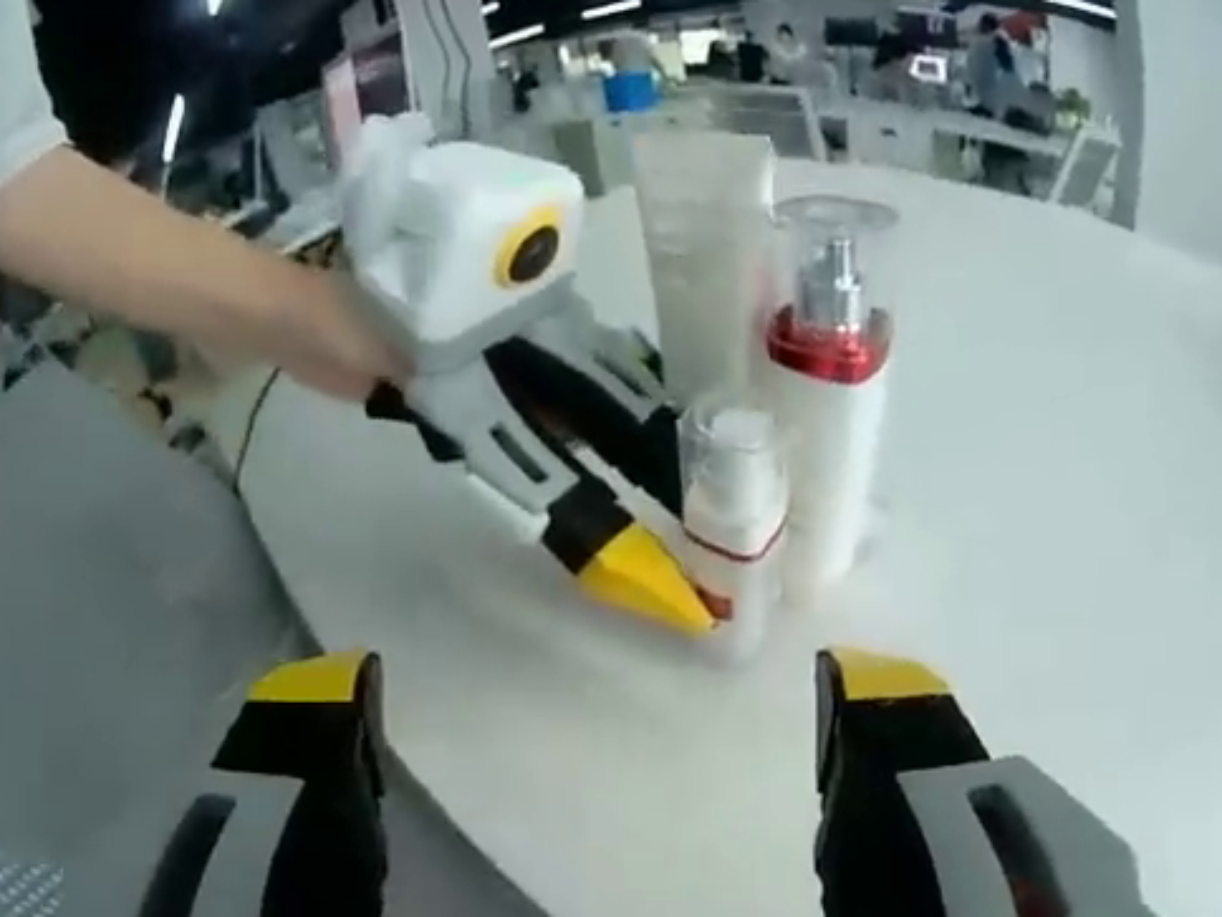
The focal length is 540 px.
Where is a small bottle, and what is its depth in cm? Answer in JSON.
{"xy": [735, 481], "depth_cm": 14.4}
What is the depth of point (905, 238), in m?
0.571
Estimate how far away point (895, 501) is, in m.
0.257
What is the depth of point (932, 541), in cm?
23.0
